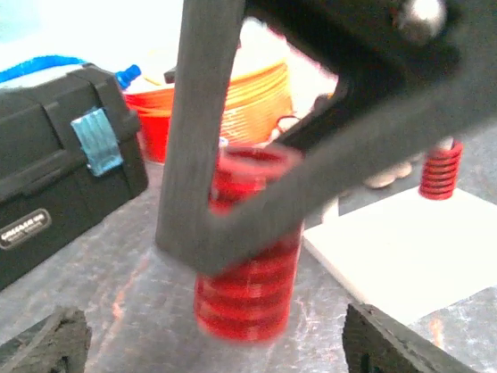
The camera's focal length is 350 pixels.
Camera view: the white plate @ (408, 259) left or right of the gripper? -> right
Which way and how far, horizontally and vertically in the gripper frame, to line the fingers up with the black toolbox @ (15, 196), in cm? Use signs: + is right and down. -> -21.6, 6.5
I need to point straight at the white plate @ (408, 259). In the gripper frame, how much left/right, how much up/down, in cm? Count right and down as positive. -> 15.7, 8.4
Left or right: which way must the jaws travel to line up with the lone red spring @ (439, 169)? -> right
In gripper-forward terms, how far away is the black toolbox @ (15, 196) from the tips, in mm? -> 263
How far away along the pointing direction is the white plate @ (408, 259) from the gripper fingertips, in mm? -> 175
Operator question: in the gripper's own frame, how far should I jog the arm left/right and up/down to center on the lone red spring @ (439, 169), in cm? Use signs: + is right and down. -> 20.6, 2.7
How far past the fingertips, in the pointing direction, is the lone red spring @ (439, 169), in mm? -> 242
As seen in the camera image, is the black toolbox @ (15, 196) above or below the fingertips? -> above
